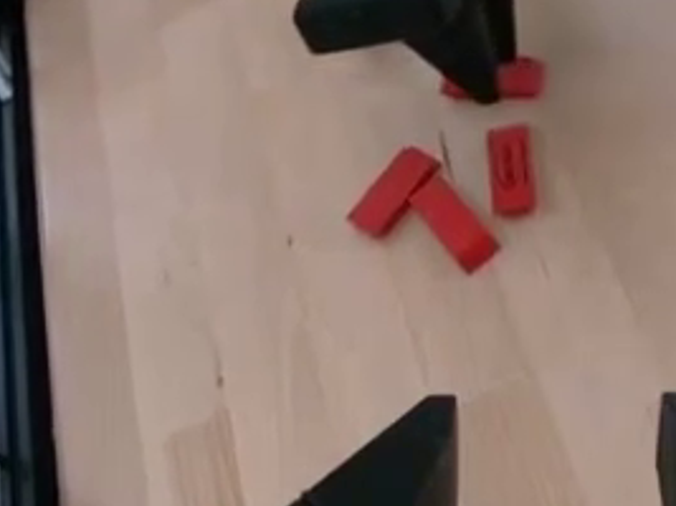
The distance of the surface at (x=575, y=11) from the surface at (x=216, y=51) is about two hundred thirteen millimetres.
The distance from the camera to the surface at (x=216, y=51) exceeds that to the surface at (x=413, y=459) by four hundred twenty-five millimetres.
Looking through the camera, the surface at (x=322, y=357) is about three hundred eighty-six millimetres away.
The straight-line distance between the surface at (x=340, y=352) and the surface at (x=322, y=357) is nine millimetres.
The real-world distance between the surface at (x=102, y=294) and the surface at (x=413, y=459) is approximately four hundred one millimetres.
